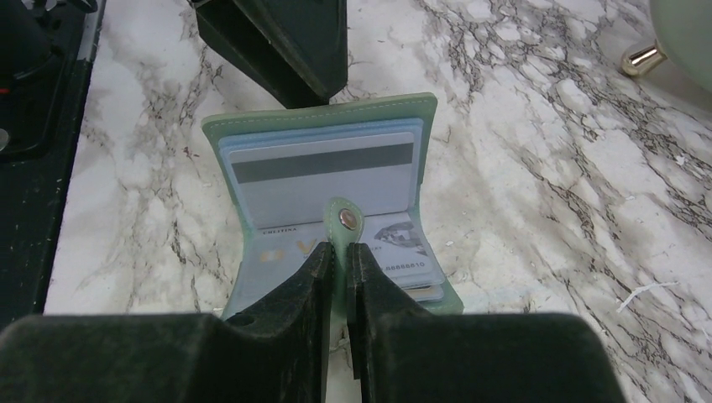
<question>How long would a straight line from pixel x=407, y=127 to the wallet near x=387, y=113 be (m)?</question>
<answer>About 0.010 m, straight-line.</answer>
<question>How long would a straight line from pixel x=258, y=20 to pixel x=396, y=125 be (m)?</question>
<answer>About 0.067 m, straight-line.</answer>
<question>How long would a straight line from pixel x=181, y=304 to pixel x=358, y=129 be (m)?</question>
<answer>About 0.130 m, straight-line.</answer>
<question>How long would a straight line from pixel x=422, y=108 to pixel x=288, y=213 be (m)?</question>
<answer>About 0.079 m, straight-line.</answer>
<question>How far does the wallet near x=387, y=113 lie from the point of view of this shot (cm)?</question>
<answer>That's 15.5 cm.</answer>
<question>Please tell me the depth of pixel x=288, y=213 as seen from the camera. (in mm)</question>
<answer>The depth is 177 mm.</answer>
